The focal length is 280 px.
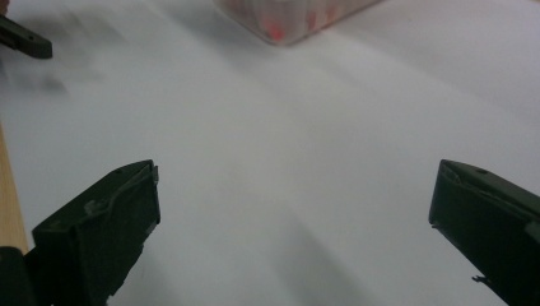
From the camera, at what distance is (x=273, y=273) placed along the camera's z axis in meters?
0.146

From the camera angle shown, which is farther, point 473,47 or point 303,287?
point 473,47

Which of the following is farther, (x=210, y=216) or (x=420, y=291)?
(x=210, y=216)

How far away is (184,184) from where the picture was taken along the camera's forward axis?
0.180 metres

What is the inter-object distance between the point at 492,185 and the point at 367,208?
101 millimetres

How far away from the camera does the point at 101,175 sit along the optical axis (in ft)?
0.609

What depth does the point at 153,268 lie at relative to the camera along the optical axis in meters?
0.150

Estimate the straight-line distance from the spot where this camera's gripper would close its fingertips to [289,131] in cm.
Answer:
9.3

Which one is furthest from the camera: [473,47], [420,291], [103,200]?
[473,47]

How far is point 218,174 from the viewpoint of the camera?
0.184 metres

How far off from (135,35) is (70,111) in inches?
4.46

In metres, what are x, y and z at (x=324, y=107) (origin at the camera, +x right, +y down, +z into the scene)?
(0.043, -0.035, 0.217)

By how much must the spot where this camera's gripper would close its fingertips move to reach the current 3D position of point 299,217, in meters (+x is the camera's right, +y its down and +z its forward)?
(0.009, 0.032, 0.051)

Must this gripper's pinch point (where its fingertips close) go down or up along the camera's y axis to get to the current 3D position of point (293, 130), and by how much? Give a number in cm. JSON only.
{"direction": "up", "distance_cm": 2.3}

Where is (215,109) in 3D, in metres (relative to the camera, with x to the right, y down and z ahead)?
(-0.042, -0.035, 0.219)

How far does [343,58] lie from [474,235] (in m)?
0.213

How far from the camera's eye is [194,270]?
0.487ft

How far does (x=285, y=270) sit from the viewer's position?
14.6cm

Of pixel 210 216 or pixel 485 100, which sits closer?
pixel 210 216

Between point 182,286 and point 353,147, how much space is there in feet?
0.448

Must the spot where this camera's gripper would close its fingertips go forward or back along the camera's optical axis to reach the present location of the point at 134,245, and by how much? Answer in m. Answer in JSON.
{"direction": "back", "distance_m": 0.041}

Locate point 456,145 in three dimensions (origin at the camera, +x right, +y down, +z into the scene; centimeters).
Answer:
(13.0, -0.5, 19.2)

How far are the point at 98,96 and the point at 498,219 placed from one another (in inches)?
10.58

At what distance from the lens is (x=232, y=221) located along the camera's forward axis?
16.4cm

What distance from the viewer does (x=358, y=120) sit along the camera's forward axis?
0.208 m

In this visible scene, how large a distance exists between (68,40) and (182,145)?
206 mm

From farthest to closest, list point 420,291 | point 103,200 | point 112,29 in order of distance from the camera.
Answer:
point 112,29 > point 420,291 > point 103,200
